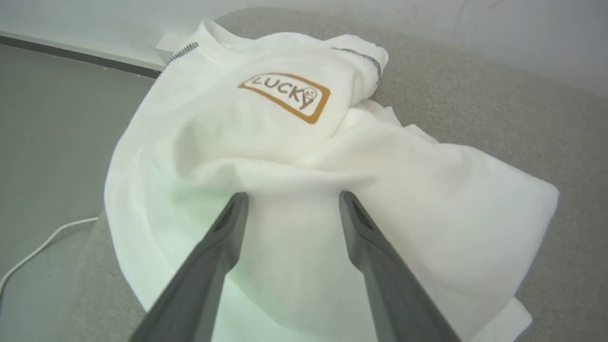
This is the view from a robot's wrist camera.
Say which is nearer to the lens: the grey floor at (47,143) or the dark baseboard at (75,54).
The grey floor
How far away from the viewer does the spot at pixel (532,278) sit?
~170 mm
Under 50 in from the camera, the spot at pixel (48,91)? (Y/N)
Y
